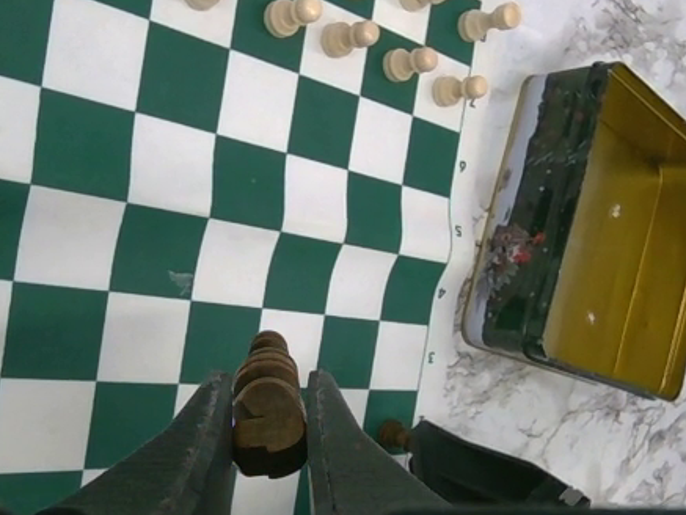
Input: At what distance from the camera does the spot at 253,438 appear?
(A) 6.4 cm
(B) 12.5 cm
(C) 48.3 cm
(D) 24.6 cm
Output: B
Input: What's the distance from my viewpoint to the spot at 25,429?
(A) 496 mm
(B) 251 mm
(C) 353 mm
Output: B
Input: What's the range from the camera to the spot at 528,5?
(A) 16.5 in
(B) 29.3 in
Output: A
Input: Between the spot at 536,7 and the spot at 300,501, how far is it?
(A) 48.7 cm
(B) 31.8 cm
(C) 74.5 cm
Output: B
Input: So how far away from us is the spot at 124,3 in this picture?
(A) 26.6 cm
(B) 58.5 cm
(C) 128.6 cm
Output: A
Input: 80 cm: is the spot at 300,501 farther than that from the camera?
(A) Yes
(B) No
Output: B
